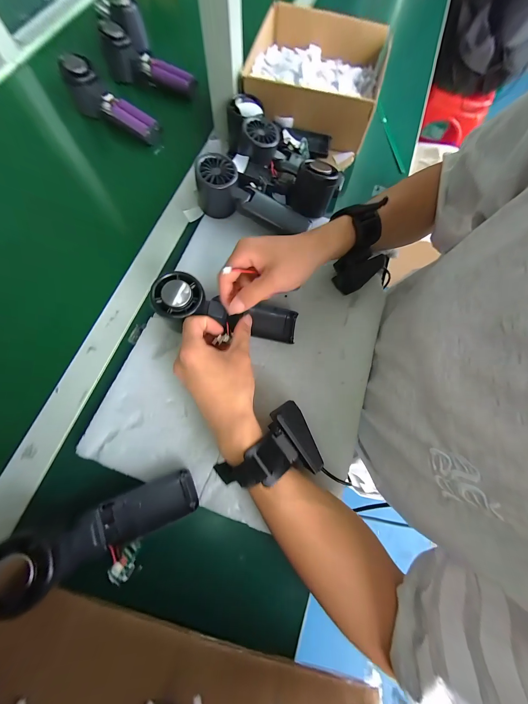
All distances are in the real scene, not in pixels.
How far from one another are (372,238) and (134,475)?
0.37 m

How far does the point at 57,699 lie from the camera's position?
0.673 ft

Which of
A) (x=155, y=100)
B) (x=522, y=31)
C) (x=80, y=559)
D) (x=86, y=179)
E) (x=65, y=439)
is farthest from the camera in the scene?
(x=522, y=31)

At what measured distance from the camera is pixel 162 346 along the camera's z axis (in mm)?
296

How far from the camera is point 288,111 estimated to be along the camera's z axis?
1.225ft

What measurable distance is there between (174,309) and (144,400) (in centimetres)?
10.9

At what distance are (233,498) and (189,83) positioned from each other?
66.0cm

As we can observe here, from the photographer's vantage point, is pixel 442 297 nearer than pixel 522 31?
Yes

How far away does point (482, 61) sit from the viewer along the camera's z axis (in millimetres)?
873

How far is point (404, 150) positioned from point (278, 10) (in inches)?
19.22

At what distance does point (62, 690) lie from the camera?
208 mm

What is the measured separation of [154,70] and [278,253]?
48.1 centimetres

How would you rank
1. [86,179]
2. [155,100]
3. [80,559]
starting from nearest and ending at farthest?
[80,559], [155,100], [86,179]

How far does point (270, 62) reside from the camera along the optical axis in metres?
0.40

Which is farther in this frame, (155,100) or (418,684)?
(155,100)

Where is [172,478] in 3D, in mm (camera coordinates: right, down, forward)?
(-93, 128, 247)

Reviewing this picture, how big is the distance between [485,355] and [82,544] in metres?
0.36

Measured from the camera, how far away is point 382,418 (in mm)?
266

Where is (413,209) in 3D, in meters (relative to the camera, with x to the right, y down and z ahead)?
(0.195, -0.187, 0.320)

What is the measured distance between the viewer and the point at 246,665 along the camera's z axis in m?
0.22

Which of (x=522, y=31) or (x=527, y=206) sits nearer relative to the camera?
(x=527, y=206)

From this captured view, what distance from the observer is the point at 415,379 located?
0.23 metres

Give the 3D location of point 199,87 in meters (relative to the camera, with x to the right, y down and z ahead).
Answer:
(-0.117, -0.482, 0.446)
